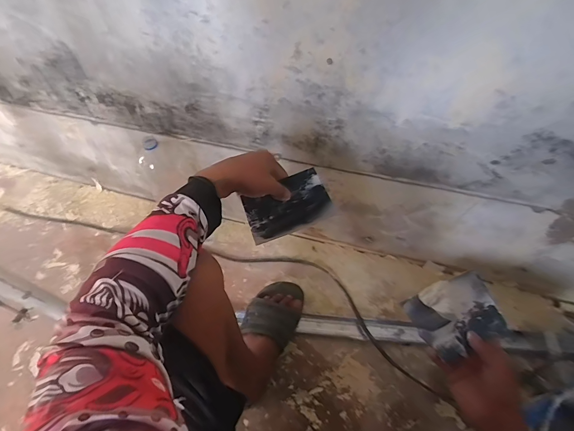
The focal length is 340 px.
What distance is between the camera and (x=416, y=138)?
586 mm

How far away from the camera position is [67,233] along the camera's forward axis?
96.0cm

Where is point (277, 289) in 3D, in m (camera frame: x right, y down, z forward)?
(-0.027, 0.188, 0.855)

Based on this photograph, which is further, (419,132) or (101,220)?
(101,220)

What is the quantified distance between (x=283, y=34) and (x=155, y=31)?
0.22 meters

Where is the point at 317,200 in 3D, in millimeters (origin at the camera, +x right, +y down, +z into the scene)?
(47, -24, 547)

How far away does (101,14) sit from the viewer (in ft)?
1.75

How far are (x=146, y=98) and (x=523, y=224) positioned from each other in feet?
2.66

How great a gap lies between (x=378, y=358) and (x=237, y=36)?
720 mm

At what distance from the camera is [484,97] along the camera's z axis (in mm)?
523

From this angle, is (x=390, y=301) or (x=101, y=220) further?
(x=101, y=220)

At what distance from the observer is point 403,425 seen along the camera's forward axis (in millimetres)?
729

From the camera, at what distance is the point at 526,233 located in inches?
29.25

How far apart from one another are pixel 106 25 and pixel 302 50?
1.135 ft

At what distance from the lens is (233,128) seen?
2.205ft

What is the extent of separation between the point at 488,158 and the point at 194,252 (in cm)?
51.8

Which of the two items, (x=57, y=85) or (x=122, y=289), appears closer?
(x=122, y=289)

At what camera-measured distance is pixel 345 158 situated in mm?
665

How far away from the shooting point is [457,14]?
1.370 feet

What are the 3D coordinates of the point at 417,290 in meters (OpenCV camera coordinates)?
(0.326, 0.189, 0.882)

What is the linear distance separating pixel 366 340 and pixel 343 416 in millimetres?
168

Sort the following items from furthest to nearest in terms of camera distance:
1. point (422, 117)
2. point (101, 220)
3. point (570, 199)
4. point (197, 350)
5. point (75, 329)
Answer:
point (101, 220) > point (570, 199) > point (422, 117) > point (197, 350) > point (75, 329)

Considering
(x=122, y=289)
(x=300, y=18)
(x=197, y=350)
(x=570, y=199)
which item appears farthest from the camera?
(x=570, y=199)
